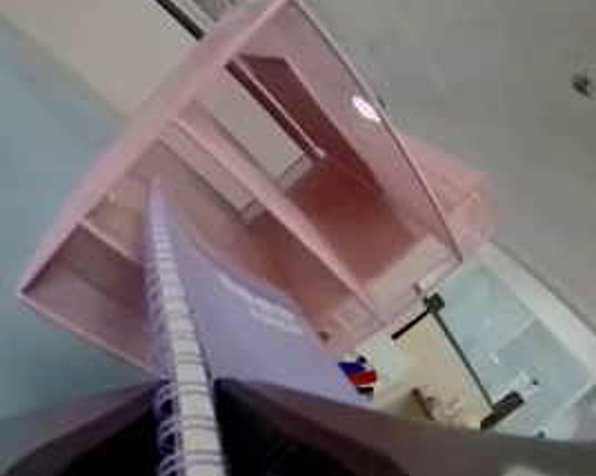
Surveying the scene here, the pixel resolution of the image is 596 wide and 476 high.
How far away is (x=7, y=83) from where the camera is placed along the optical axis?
12.04 inches

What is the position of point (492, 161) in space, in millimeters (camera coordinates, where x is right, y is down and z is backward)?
(2380, -868, -4014)

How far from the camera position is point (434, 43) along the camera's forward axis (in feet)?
12.778

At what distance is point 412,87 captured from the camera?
4.961 metres

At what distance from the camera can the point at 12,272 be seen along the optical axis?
169 mm

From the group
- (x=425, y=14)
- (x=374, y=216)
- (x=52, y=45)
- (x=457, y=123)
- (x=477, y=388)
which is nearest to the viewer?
(x=374, y=216)

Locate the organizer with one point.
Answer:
(312, 136)

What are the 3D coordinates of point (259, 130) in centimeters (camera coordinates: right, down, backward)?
(-8.2, -25.1, -75.8)

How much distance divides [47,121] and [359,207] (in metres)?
0.413

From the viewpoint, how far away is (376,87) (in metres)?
5.452

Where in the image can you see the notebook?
(232, 321)

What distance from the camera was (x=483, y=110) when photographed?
13.916 feet

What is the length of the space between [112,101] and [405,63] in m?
4.921

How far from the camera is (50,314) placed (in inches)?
6.89

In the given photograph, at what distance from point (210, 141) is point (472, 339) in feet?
18.323

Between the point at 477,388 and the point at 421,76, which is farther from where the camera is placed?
the point at 421,76

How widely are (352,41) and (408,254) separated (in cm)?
561.9

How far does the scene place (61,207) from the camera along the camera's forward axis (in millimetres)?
263
